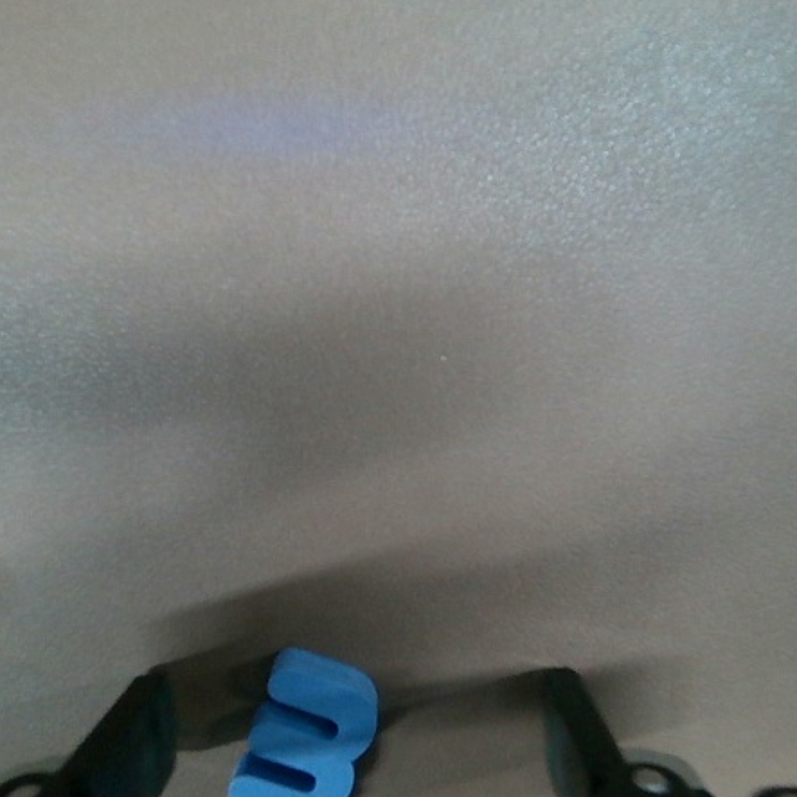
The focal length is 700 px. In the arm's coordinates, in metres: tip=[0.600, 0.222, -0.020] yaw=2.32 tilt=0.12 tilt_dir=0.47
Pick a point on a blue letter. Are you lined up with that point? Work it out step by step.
Blue letter: pixel (303, 742)
Spot straight below the gripper: (359, 688)
Offset right in the image ≈ -0.009 m
Offset up in the image ≈ 0.002 m
Image right, in the arm's axes = (cos(yaw), sin(yaw)) = (cos(2.32), sin(2.32)) = (-0.681, 0.732)
Image up, in the arm's axes = (-sin(yaw), cos(yaw)) = (-0.732, -0.681)
Move = offset right * image right + offset up * image up = -0.009 * (-0.681, 0.732) + 0.002 * (-0.732, -0.681) = (0.005, -0.008) m
Goal = tip + move = (0.600, 0.222) + (0.005, -0.008) = (0.605, 0.214) m
Length of the move = sqrt(0.005^2 + (-0.008)^2) = 0.009 m
Lined up (within 0.02 m)? 0.009 < 0.02, so yes
